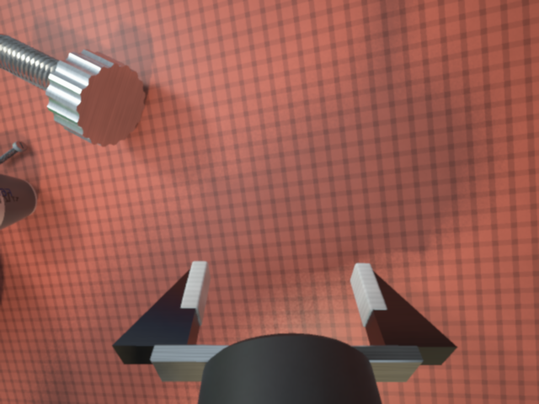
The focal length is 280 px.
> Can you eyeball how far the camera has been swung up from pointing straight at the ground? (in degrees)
14 deg
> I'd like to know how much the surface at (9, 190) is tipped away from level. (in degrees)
75 deg
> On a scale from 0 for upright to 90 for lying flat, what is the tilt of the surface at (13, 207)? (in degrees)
15 deg
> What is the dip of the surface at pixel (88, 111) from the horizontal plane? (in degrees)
90 deg
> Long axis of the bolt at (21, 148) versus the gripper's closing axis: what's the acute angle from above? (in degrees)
28 deg
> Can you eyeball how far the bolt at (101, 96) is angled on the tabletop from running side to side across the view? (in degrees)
26 deg
